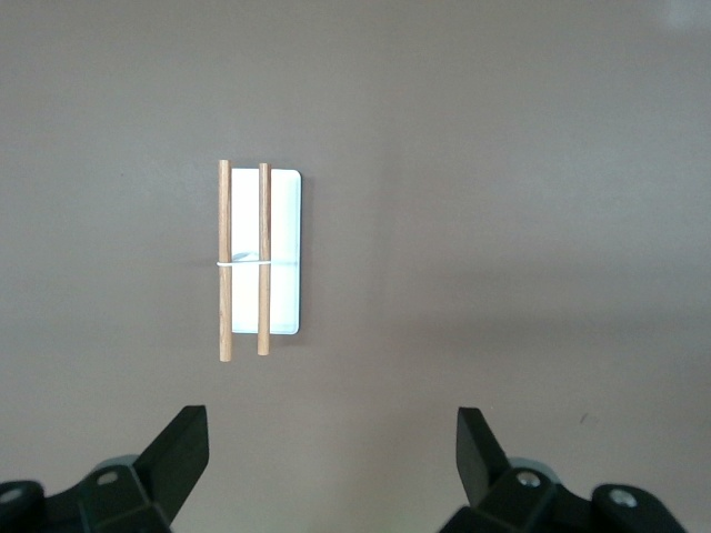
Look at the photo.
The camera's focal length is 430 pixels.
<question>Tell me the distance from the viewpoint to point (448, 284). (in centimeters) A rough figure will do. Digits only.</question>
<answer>63</answer>
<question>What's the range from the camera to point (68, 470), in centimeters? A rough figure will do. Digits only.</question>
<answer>66</answer>
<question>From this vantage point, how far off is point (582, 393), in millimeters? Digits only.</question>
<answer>651</answer>
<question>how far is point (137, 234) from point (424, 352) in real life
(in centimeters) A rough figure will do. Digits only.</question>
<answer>46</answer>
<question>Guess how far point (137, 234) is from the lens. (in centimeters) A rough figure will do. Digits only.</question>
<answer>62</answer>
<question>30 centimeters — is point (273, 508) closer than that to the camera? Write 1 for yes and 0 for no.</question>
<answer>0</answer>
